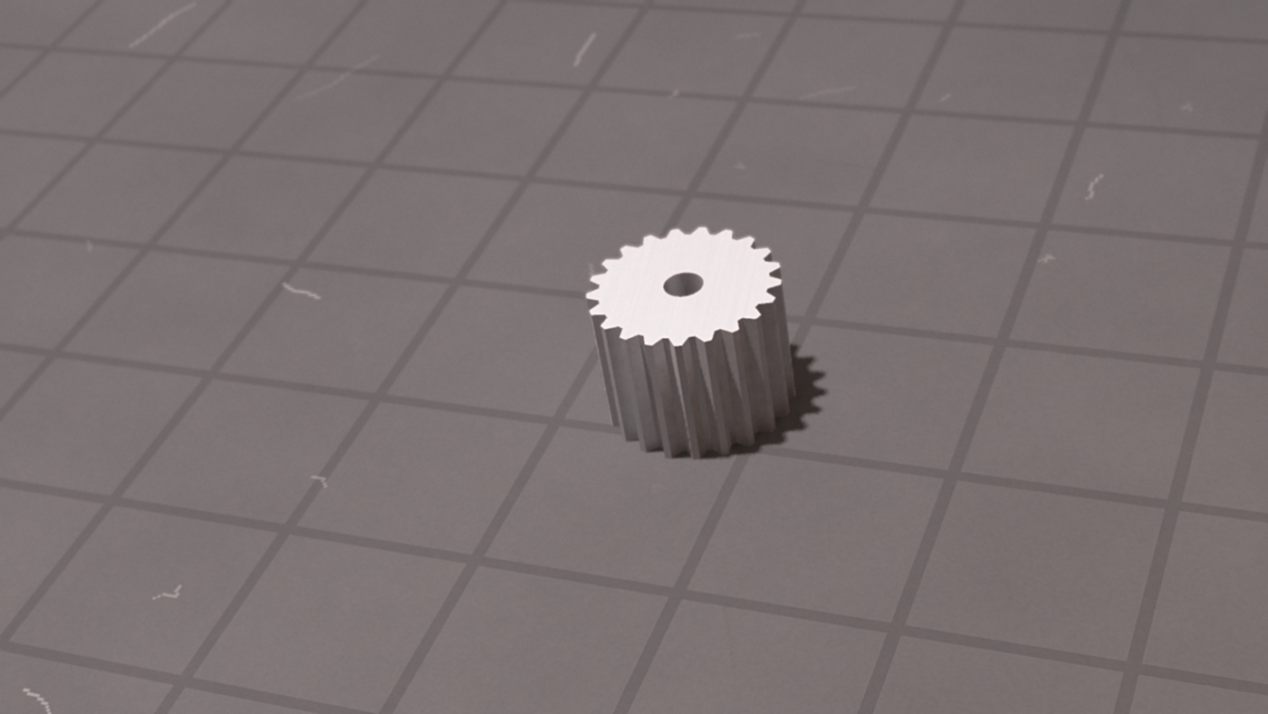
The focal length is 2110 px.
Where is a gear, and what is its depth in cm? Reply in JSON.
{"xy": [692, 342], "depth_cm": 29.8}
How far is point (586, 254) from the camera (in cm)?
35.5
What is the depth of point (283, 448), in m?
0.325
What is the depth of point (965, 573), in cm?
28.3
